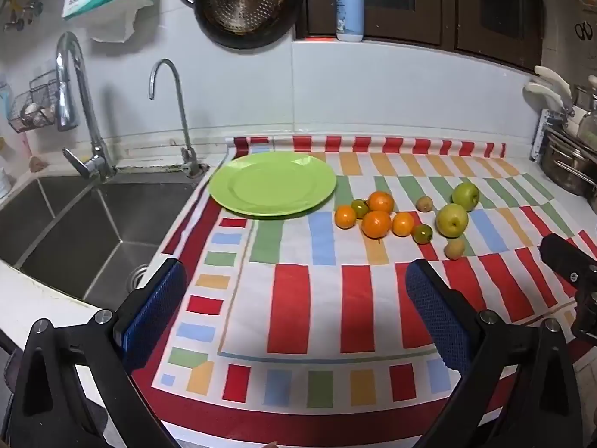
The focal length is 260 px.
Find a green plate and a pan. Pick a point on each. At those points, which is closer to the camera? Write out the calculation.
Green plate: pixel (268, 183), depth: about 47.4 cm
Pan: pixel (247, 14), depth: about 42.8 cm
Comparison: 42.8 < 47.4
Closer: pan
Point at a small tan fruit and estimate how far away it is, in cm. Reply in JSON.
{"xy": [424, 204], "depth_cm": 38.4}
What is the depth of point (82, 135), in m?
0.615
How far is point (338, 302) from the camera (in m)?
0.263
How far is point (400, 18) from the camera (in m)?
0.503
